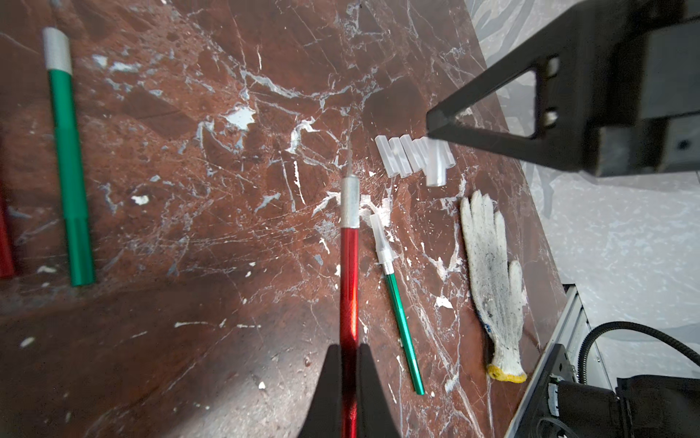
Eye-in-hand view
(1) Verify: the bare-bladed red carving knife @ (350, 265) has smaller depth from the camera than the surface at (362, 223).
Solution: Yep
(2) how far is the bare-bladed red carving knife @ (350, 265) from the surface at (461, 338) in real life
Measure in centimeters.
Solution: 22.6
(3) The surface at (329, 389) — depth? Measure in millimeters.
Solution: 72
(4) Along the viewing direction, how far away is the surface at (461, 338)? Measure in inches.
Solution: 10.2
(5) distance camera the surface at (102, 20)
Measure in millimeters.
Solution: 134
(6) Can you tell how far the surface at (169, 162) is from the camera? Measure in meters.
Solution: 0.137
